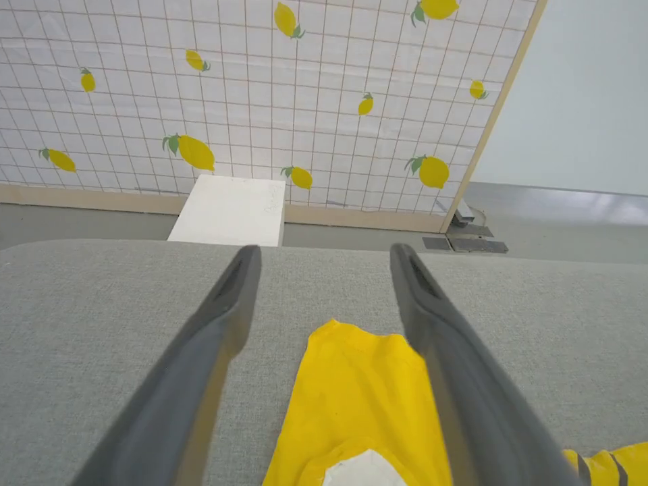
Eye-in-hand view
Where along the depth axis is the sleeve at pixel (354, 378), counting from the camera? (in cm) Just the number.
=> 25.5
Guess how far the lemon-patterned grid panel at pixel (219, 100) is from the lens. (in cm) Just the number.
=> 70.2
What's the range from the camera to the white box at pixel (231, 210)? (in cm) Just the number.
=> 74.4
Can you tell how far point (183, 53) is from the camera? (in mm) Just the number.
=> 633
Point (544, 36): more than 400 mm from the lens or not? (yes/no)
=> Yes.
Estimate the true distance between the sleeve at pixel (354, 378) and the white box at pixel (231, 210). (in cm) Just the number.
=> 57.1
